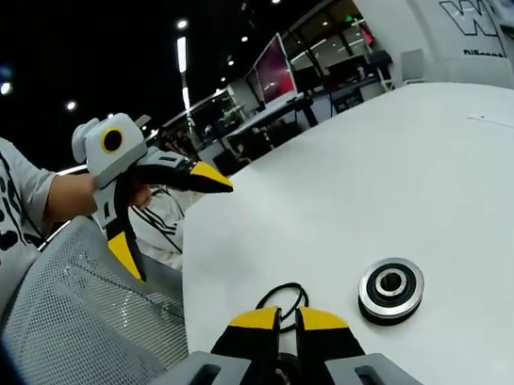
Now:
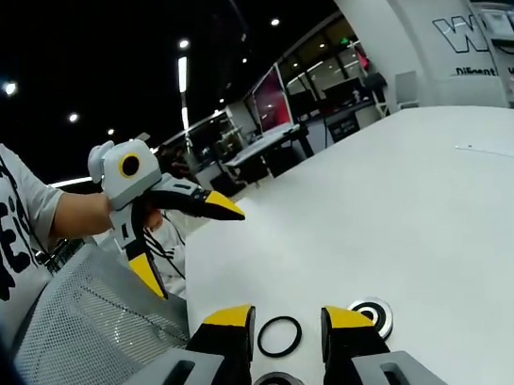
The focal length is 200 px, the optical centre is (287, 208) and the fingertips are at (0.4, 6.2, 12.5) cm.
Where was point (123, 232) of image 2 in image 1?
[104, 211]
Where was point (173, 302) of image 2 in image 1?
[171, 281]
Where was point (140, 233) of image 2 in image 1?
[123, 211]
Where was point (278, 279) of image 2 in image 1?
[281, 247]
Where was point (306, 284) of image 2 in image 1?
[312, 251]
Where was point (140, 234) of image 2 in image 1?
[123, 212]
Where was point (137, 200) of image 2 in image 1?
[121, 177]
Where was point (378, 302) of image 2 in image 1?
[406, 264]
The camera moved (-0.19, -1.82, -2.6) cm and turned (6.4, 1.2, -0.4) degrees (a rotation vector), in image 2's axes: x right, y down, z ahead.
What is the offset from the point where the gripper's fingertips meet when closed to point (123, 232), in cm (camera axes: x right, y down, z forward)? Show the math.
In image 1: (104, 211)
Lens distortion: too large to triangulate
Depth by eye ≈ 15.9 cm
Right of the camera ≈ -17.6 cm
Down from the camera ≈ 2.5 cm
From the fingertips = (right, down, depth) - fingertips = (-17.6, 2.5, 15.9) - (0.4, 6.2, 12.5) = (-18.0, -3.7, 3.4) cm
Between the fingers? no
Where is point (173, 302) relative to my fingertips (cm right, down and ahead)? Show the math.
In image 1: (171, 281)
Lens distortion: too large to triangulate
Depth by eye ≈ 25.1 cm
Right of the camera ≈ -18.0 cm
Down from the camera ≈ 14.8 cm
From the fingertips = (right, down, depth) - fingertips = (-18.0, 14.8, 25.1) - (0.4, 6.2, 12.5) = (-18.4, 8.6, 12.6) cm
Between the fingers? no
